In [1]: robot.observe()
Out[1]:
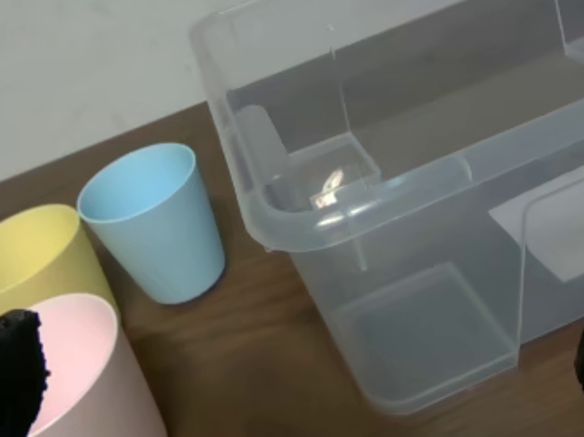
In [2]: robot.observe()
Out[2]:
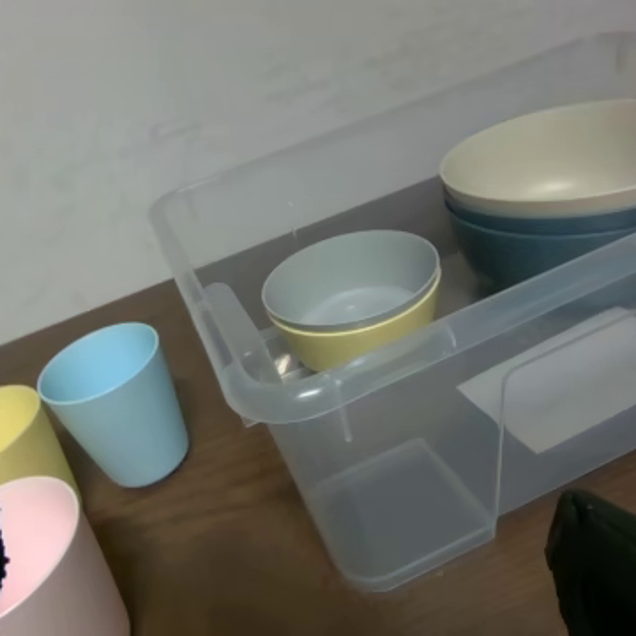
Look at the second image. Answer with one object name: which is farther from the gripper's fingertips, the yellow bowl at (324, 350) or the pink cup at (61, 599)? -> The yellow bowl.
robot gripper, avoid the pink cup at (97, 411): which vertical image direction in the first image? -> Up.
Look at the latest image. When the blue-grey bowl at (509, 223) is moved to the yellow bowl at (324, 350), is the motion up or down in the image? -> Down.
